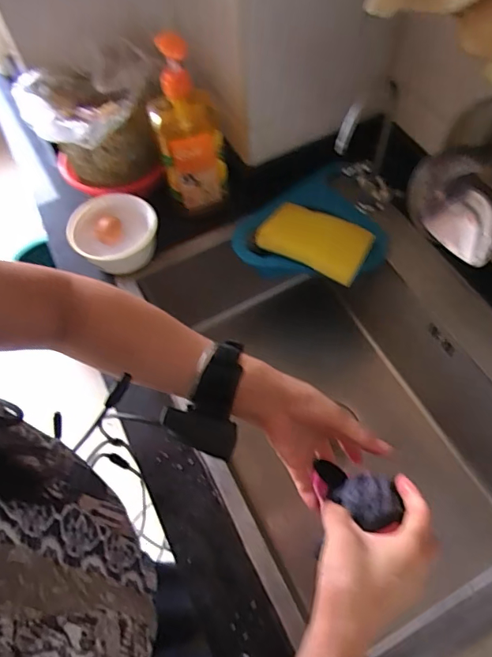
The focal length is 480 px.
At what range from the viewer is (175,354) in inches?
17.13

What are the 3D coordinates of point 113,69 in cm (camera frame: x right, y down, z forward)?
(-21.4, -41.8, 77.4)

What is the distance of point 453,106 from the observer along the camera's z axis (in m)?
0.684

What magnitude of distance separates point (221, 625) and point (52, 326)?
0.352 meters

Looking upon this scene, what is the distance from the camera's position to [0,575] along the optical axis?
24.0 cm

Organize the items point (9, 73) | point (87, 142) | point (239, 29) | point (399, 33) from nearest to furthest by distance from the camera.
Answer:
point (399, 33) → point (87, 142) → point (239, 29) → point (9, 73)

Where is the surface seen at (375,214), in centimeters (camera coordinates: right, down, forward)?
(20.6, -18.1, 75.6)

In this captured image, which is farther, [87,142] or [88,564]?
[87,142]

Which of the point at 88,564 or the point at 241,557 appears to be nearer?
the point at 88,564

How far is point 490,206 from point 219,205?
0.443m

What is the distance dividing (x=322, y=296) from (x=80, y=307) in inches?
22.79

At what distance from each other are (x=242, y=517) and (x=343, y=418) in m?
0.195

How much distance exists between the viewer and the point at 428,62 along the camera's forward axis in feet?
2.012

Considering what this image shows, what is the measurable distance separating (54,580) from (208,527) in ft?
0.873

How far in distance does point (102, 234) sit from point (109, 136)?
14.6cm

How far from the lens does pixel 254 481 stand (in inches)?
32.79

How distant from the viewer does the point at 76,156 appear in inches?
30.93

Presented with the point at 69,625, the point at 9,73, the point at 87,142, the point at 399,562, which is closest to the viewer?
the point at 69,625

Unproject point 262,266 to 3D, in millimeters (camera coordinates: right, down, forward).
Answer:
(26, -97, 745)

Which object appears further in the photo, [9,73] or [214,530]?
[9,73]

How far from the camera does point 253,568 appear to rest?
0.520 metres

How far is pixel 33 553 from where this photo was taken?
0.270 metres

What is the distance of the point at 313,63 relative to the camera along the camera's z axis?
74.2 cm
